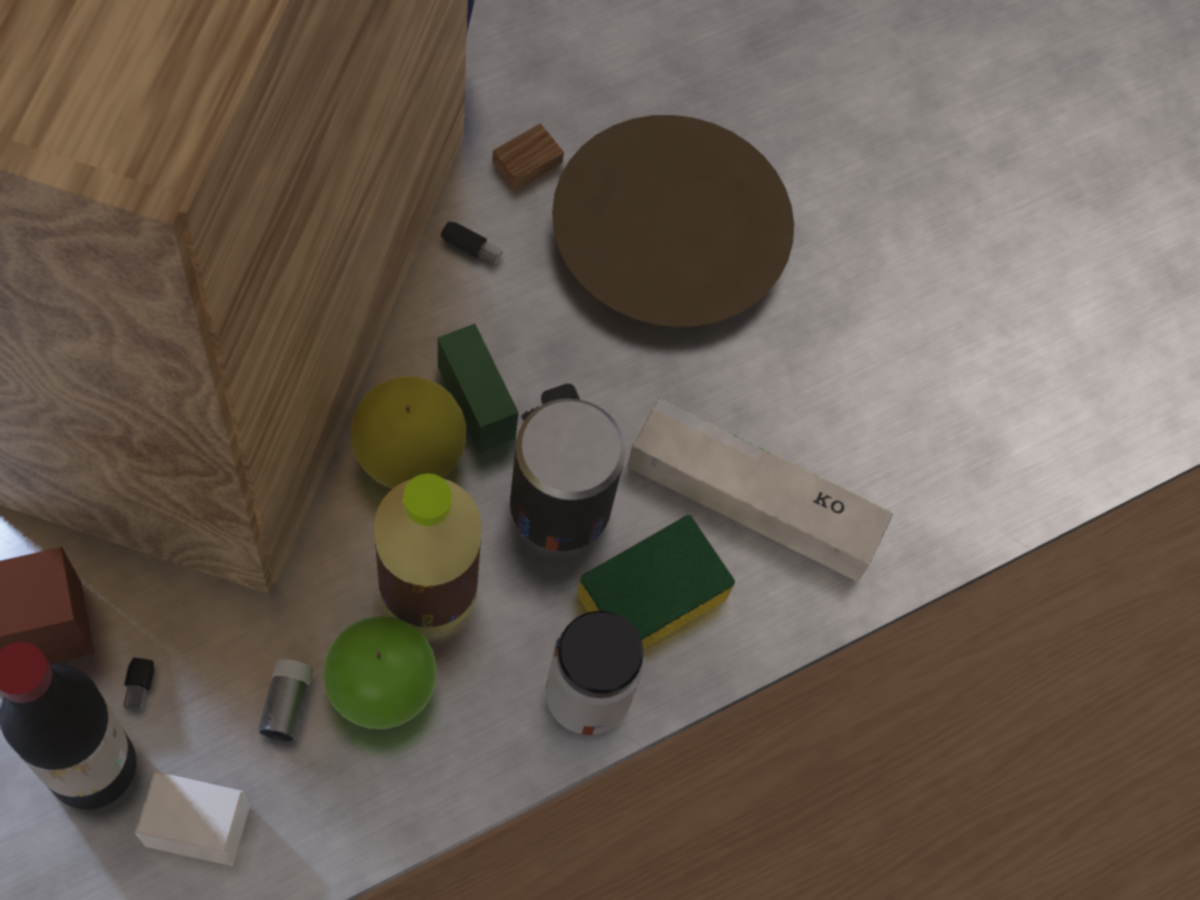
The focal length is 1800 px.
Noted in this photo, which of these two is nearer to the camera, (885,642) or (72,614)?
(72,614)

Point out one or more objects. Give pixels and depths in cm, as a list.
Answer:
- battery (285, 700): 120.7 cm
- bottle (428, 553): 113.8 cm

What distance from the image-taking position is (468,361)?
129.4 centimetres

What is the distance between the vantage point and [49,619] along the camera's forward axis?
3.822 feet

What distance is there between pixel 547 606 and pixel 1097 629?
92.2cm

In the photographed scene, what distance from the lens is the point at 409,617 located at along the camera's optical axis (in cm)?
123.3

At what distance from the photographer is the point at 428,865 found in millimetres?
1216

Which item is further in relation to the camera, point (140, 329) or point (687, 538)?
point (687, 538)

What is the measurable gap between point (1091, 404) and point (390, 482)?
0.539 m

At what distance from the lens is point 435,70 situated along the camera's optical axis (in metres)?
1.233

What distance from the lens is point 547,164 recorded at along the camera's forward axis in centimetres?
140.6

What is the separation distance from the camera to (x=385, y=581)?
3.932 ft

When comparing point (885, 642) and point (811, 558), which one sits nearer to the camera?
point (811, 558)

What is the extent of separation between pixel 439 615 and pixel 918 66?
0.626 meters

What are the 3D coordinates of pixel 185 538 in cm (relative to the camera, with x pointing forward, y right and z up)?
(120.5, -27.8, -5.9)

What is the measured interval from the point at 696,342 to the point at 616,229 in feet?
0.366

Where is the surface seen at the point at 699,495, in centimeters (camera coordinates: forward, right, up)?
(130.5, 7.2, -3.3)

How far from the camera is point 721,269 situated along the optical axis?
4.564 ft
